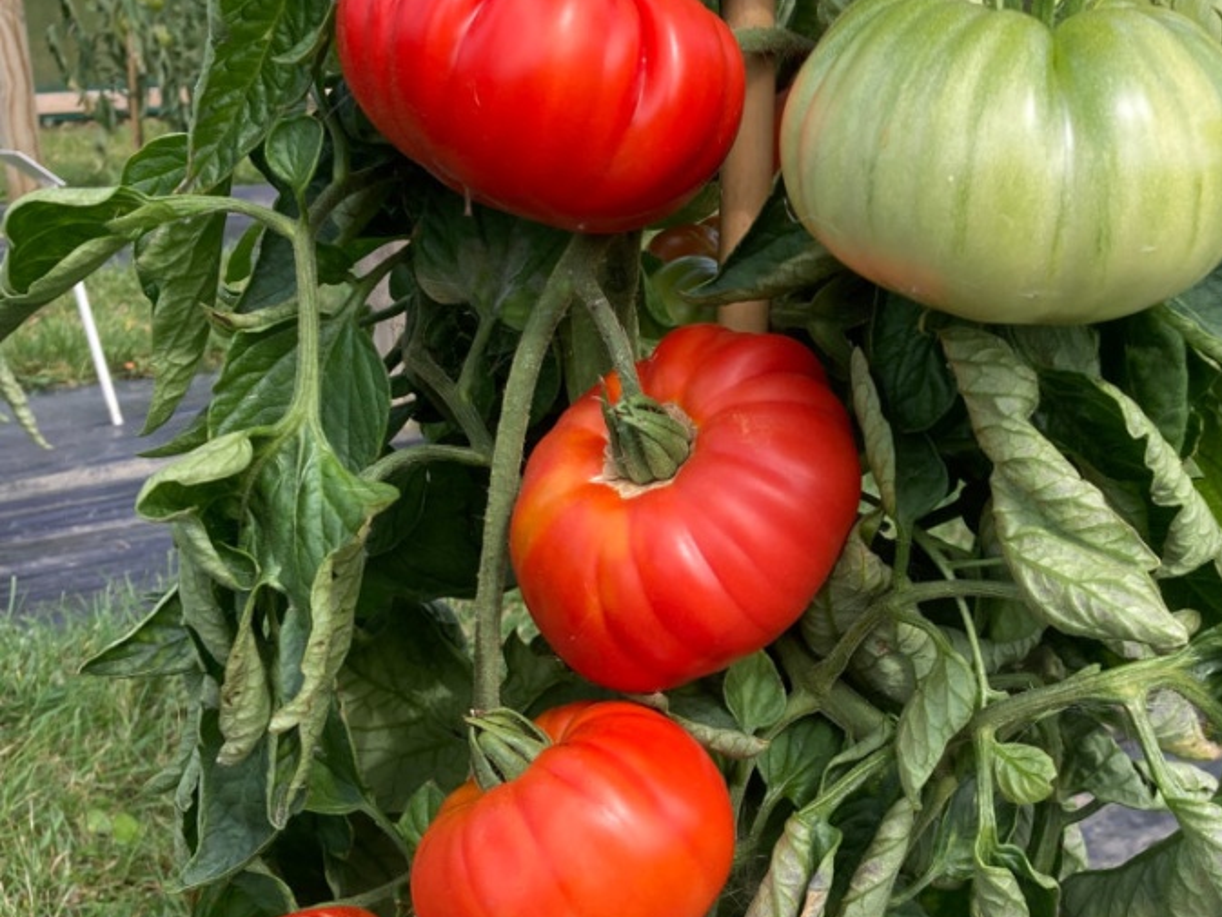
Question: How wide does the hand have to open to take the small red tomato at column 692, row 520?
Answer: 3.7 inches

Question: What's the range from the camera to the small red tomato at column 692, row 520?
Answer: 23.2 inches

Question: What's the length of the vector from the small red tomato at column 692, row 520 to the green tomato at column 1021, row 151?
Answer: 4.7 inches

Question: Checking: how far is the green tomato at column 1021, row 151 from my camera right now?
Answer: 21.2 inches

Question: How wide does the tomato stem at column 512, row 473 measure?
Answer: 0.3 inches

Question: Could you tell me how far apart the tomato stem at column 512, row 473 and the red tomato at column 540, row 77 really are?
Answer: 4.0 inches

